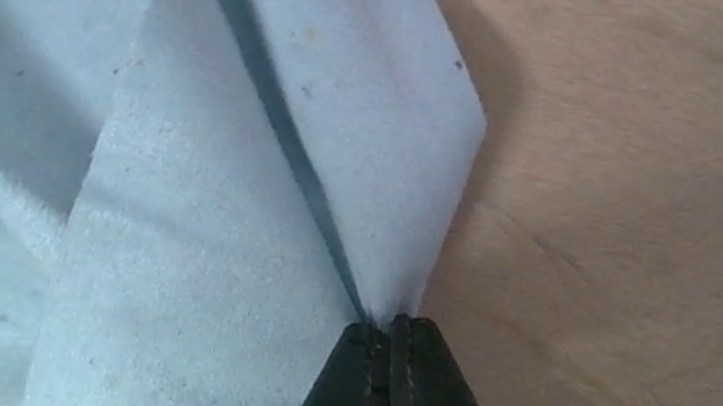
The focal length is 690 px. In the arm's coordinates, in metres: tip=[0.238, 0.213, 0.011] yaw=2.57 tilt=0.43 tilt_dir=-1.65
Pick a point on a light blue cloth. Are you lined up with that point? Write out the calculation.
Light blue cloth: pixel (222, 136)
Spot straight below the gripper: (394, 355)
Offset right in the image ≈ -0.024 m
Offset up in the image ≈ 0.031 m
Image right, in the arm's axes = (cos(yaw), sin(yaw)) = (cos(2.57), sin(2.57)) = (-0.841, 0.541)
Image up, in the arm's axes = (-sin(yaw), cos(yaw)) = (-0.541, -0.841)
Move = offset right × image right + offset up × image up = -0.024 × (-0.841, 0.541) + 0.031 × (-0.541, -0.841) = (0.003, -0.039) m
Goal = tip + move = (0.238, 0.213) + (0.003, -0.039) = (0.241, 0.174) m
Distance to move = √(0.003² + (-0.039)²) = 0.039 m
Lined up (within 0.02 m)? 0.039 ≥ 0.02, so no
